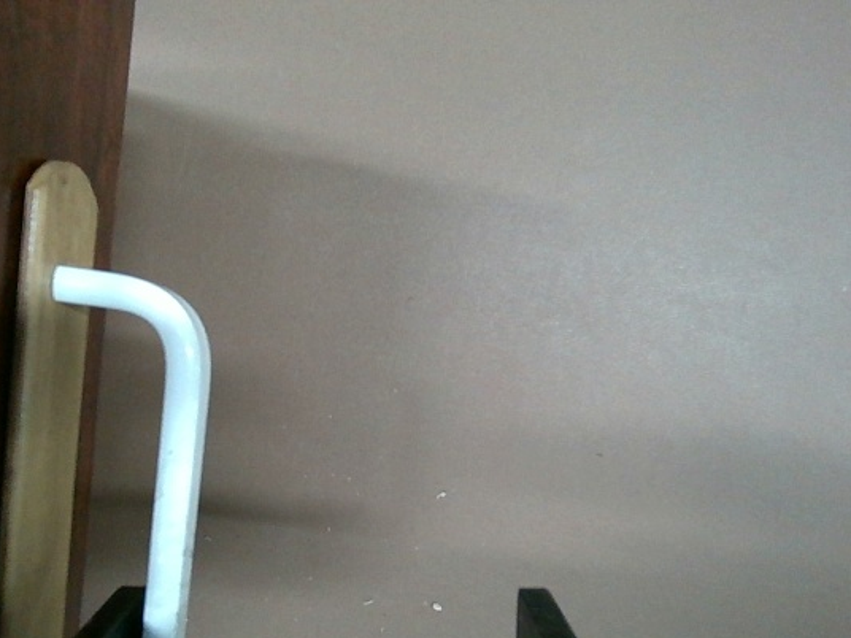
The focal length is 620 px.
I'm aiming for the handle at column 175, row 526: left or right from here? Left.
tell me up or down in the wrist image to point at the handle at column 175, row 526 Up.
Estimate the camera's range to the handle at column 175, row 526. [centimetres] Around 12.7 cm.
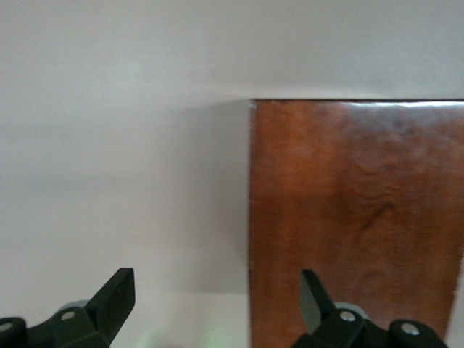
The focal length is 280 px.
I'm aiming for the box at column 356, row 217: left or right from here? Right.
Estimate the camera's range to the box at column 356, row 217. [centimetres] Around 32.4 cm.
